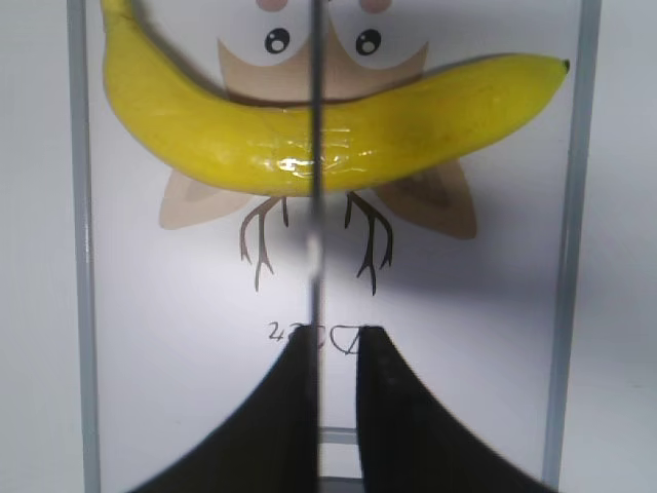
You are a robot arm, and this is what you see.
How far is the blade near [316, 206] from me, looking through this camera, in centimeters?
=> 22.5 cm.
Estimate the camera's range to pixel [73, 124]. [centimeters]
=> 22.5 cm.
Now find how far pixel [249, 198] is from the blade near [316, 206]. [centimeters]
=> 3.0 cm.
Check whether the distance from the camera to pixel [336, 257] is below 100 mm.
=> No.
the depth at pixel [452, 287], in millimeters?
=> 228 mm.
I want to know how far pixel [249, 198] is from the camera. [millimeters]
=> 225 mm.
